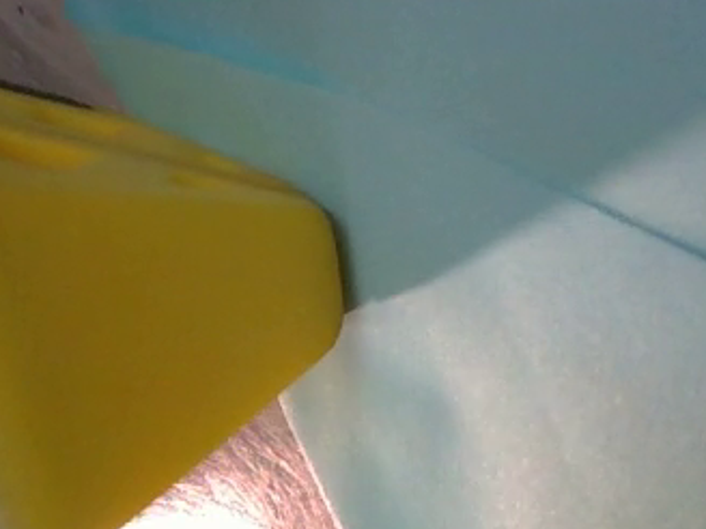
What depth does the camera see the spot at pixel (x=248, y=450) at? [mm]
115 mm
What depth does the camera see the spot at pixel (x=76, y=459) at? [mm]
69 mm
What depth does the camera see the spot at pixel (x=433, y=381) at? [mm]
83 mm
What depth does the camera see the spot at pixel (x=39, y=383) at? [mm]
67 mm
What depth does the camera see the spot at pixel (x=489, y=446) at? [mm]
79 mm
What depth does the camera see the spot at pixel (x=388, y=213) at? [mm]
83 mm
